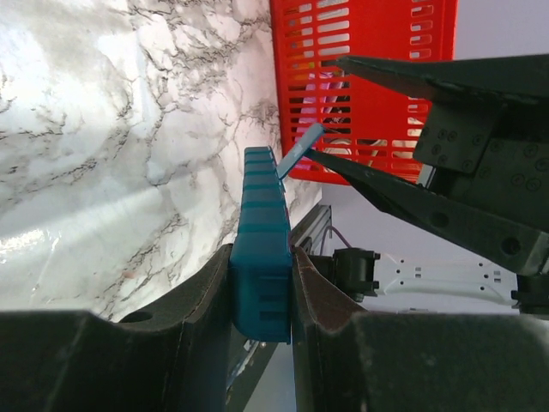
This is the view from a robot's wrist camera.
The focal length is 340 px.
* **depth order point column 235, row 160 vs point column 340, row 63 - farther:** point column 235, row 160
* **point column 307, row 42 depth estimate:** 46.8 cm
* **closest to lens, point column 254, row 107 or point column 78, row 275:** point column 78, row 275
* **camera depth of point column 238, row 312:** 12.2 cm
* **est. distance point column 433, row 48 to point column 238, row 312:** 41.0 cm
